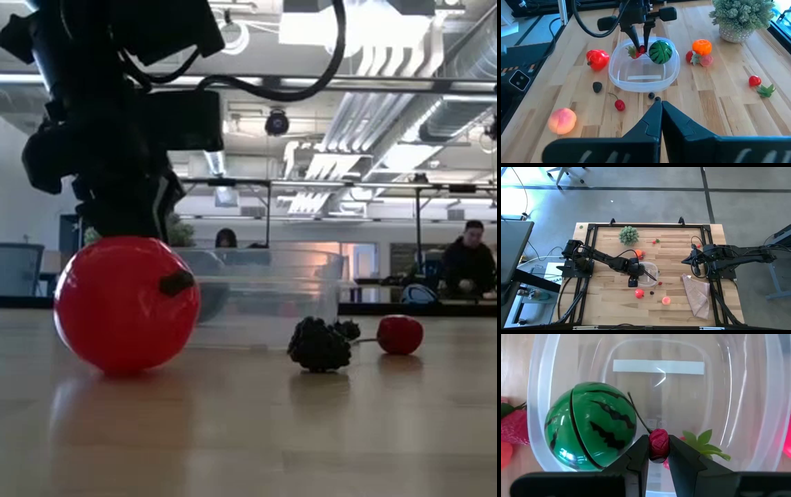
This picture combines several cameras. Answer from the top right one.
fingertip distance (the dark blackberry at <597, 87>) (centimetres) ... 29.5
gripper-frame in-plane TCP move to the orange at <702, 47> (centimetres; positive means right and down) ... [13.3, -0.3]
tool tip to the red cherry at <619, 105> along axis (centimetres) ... 19.6
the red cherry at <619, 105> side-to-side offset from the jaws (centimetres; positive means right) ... -7.7
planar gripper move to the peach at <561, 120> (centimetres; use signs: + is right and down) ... [-18.6, 11.9]
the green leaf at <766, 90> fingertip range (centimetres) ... 34.3
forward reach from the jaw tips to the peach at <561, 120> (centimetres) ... 15.2
